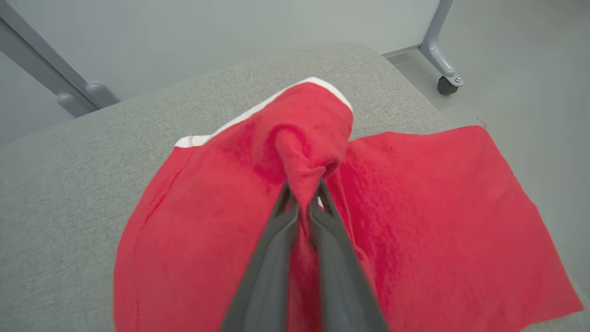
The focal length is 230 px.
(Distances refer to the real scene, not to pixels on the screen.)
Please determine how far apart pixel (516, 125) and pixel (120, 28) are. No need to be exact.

112 centimeters

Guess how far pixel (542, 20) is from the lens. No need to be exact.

103 centimeters

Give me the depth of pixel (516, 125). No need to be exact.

72 centimeters

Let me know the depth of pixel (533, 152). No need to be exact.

64 centimeters

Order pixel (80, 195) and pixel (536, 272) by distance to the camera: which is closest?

pixel (536, 272)

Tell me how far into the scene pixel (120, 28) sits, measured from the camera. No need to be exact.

44 centimeters

